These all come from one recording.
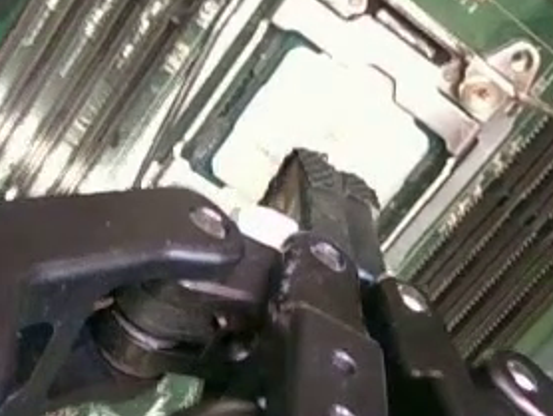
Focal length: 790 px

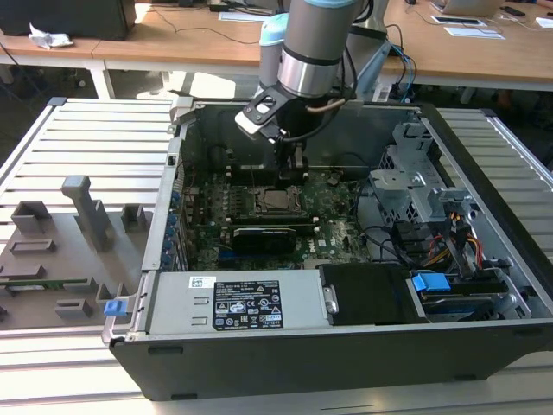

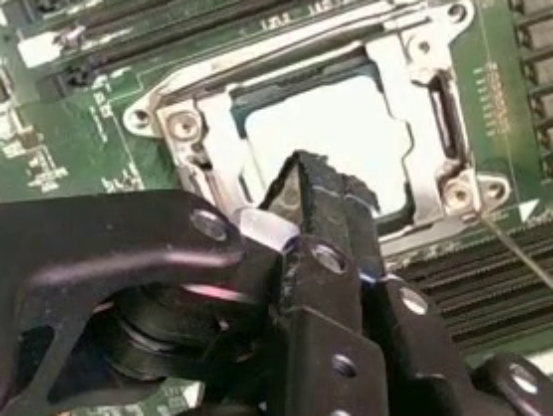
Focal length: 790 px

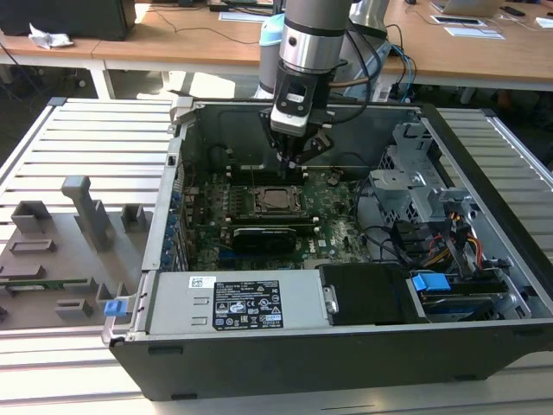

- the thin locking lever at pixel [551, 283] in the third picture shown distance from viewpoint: 250 mm
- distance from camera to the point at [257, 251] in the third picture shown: 122 mm
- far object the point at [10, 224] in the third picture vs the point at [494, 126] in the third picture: the point at [494, 126] in the third picture
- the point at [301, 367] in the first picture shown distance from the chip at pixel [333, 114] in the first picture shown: 113 mm
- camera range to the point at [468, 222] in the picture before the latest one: 243 mm
